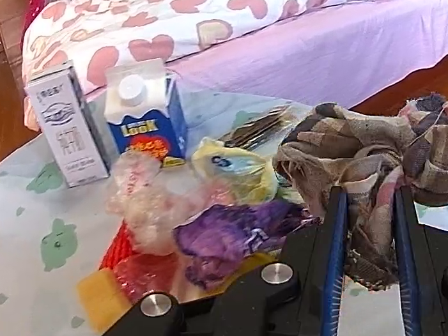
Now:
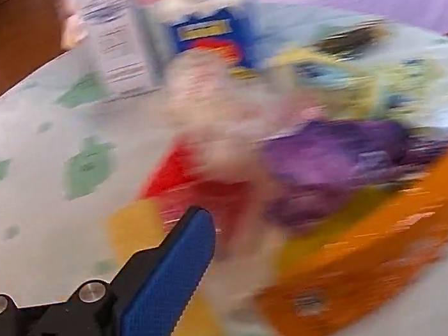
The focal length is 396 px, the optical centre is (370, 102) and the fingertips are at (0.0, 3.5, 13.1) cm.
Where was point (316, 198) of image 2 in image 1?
[215, 264]
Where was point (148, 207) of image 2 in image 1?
[106, 275]
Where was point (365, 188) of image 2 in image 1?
[256, 254]
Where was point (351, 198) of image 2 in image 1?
[245, 262]
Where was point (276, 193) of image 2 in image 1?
[188, 262]
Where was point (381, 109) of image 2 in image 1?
[273, 190]
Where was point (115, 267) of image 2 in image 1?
[85, 320]
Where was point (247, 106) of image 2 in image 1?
[167, 198]
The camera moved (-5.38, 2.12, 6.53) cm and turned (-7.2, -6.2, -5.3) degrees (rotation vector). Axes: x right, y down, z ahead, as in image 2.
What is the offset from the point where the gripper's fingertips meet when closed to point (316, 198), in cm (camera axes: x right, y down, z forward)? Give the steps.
Match in image 1: (215, 264)
Lens distortion: too large to triangulate
Estimated depth: about 16.5 cm
Right of the camera: about -2.3 cm
Down from the camera: about 4.2 cm
Offset = (right, down, depth) - fingertips = (-2.3, 4.2, 16.5) - (0.0, 3.5, 13.1) = (-2.3, 0.7, 3.4) cm
Would closing now pinch that exact spot? no
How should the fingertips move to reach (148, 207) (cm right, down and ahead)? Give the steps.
Match in image 1: (106, 275)
Lens distortion: too large to triangulate
Estimated depth: about 17.3 cm
Right of the camera: about -11.2 cm
Down from the camera: about 5.3 cm
Offset = (right, down, depth) - fingertips = (-11.2, 5.3, 17.3) - (0.0, 3.5, 13.1) = (-11.2, 1.8, 4.2) cm
Would closing now pinch that exact spot? no
